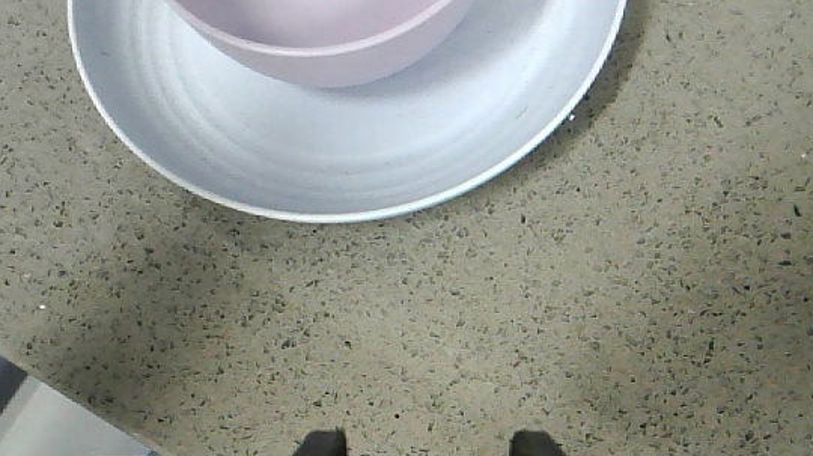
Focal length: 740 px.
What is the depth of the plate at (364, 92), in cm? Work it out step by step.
Physical size ≈ 18.3 cm
Endpoints: (89, 92), (584, 92)
Apparent size = 584 − 89 = 495 px
Distance from the camera = focal length × physical size / apparent size = 740 × 18.3 / 495 = 27.4 cm
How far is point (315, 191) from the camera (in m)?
0.279
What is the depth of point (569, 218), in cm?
28.4
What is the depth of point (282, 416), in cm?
26.8
